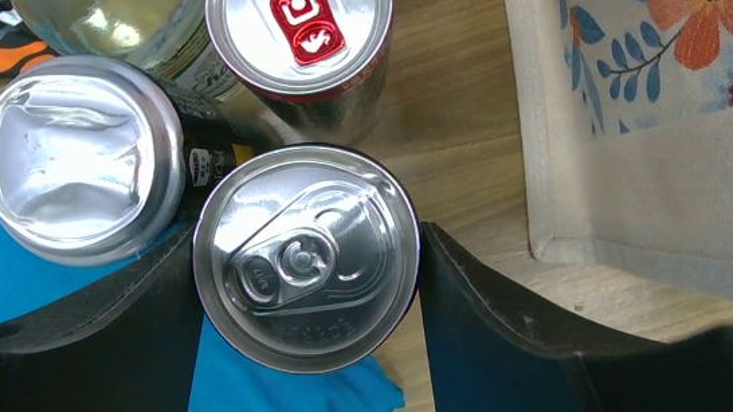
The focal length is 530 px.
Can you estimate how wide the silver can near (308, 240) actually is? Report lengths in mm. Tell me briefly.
Edge to edge, the silver can near (308, 240) spans 53 millimeters.
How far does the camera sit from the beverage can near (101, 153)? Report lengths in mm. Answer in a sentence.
The distance between the lens and the beverage can near (101, 153) is 128 millimeters.
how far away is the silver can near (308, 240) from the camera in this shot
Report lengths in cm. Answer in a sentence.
From the viewpoint of this photo, the silver can near (308, 240) is 12.3 centimeters away.
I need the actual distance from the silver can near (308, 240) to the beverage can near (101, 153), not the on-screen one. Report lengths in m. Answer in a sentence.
A straight line from the silver can near (308, 240) to the beverage can near (101, 153) would be 0.055 meters long.
